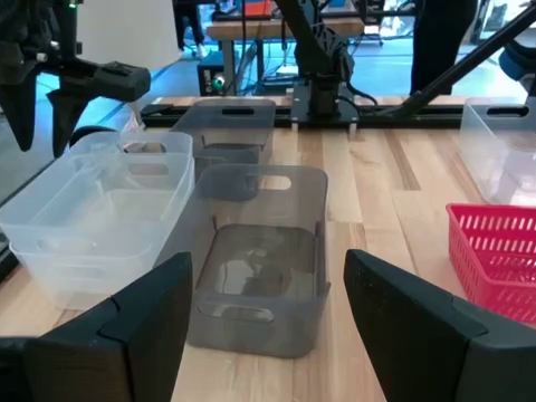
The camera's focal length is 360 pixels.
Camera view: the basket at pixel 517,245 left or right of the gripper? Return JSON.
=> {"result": "right"}
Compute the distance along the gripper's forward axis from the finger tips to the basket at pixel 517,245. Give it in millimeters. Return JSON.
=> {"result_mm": 242}
